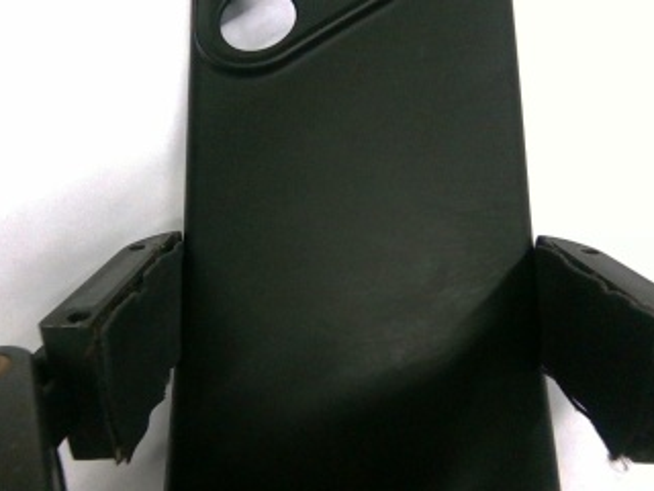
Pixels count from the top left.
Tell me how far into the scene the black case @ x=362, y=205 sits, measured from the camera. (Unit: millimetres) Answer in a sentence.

The z-distance from the camera to the black case @ x=362, y=205 is 98 millimetres.

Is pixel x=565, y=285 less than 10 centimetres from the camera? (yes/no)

Yes.

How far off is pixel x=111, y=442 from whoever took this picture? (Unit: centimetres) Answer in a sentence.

From the viewpoint of this photo, pixel x=111, y=442 is 6.8 centimetres away.

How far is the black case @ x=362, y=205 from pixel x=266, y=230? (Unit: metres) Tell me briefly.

Straight-line distance, the black case @ x=362, y=205 to pixel x=266, y=230: 0.022 metres.

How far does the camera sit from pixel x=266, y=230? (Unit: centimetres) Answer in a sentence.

Pixel x=266, y=230 is at a depth of 9.7 centimetres.

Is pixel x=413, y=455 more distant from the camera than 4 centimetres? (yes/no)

Yes.

